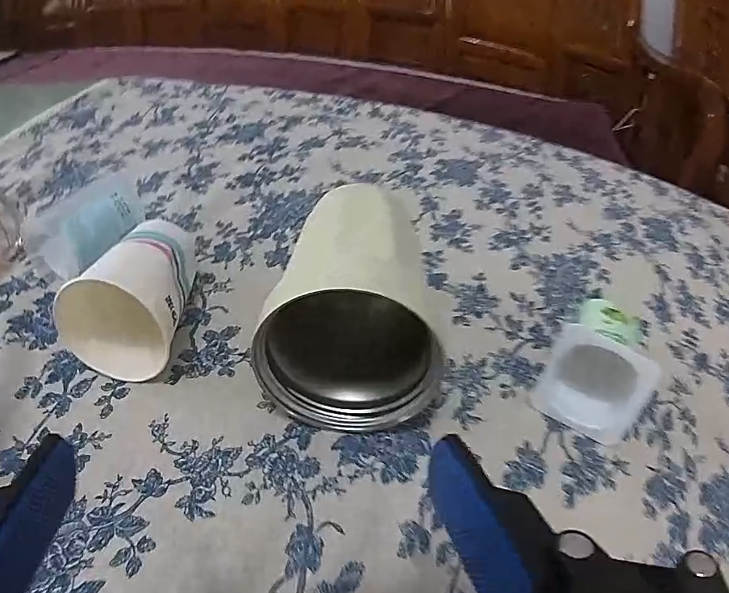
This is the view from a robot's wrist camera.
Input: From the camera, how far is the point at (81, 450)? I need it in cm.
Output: 22.0
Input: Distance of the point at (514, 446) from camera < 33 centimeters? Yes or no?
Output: yes
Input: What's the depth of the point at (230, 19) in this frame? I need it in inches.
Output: 46.7
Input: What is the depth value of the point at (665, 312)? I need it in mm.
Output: 362
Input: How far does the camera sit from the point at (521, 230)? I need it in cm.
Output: 42.0
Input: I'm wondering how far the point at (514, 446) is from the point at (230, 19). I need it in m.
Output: 1.328
